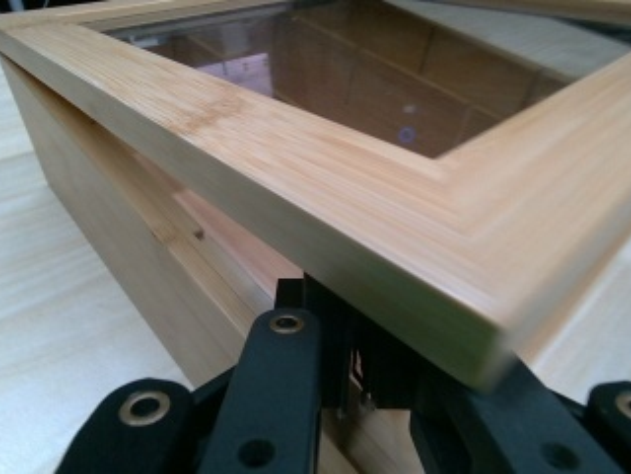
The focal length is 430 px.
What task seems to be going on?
Opening or closing a box lid
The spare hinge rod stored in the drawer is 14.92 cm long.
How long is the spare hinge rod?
14.92 cm
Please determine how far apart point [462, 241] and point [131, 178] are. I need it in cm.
I get 10 cm.
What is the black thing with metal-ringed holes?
A robot gripper
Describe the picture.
A black gripper is at the slightly raised, clear-windowed lid of a light wooden box on a pale wood-grain surface.
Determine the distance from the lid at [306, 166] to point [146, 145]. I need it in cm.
Estimated: 4 cm.
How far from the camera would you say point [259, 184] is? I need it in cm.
I'd estimate 7 cm.
